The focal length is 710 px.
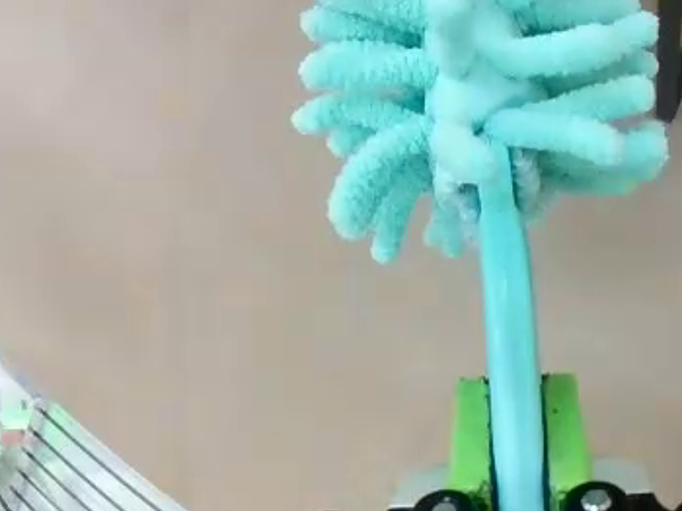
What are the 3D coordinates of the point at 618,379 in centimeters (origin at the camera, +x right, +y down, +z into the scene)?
(15.4, 7.1, 37.3)

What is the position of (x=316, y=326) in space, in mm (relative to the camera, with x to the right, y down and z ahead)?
(-16, 45, 450)

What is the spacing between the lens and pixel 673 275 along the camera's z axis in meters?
0.36

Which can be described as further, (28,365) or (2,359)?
(2,359)

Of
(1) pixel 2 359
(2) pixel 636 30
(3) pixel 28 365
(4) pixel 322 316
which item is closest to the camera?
(2) pixel 636 30

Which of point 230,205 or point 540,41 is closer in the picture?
point 540,41

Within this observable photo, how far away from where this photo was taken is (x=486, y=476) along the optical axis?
11.9cm

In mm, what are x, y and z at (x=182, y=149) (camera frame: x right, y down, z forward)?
(-118, -77, 508)

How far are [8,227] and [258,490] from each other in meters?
0.32

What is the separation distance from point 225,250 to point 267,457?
5.60 inches

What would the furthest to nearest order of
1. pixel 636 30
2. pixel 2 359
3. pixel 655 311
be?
pixel 2 359 > pixel 655 311 > pixel 636 30

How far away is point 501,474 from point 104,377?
45.7 cm

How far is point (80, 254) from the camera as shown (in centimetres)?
54.2

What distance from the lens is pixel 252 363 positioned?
0.47 m

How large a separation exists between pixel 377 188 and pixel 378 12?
38 mm

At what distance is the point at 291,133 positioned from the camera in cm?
47.1

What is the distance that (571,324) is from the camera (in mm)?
386

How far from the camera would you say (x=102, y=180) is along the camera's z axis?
539 mm

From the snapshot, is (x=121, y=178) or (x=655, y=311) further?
(x=121, y=178)

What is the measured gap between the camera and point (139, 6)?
1.784 feet

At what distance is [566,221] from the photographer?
392 mm

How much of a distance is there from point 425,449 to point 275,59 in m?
0.28

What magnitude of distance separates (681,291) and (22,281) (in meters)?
0.51
